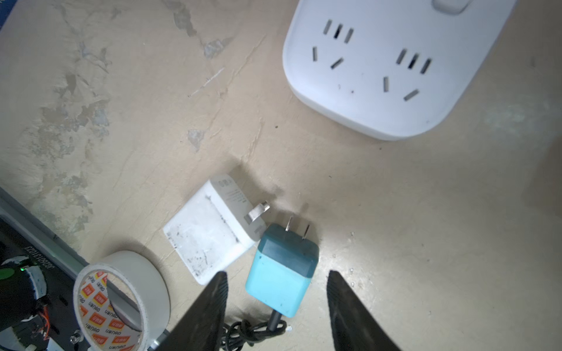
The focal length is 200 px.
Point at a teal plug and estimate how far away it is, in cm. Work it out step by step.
Pixel: (285, 260)
Edge pixels: (256, 253), (310, 279)
Apparent size = √((310 − 256)² + (279 − 253)²) = 60 px
Real size ≈ 3.9 cm
Distance from the camera = focal length × real size / apparent size = 200 × 3.9 / 60 = 13.0 cm
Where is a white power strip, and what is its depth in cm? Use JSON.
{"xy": [383, 61], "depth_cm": 10.4}
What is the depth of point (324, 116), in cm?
14.2
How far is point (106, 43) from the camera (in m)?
0.186
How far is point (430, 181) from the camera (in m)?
0.129
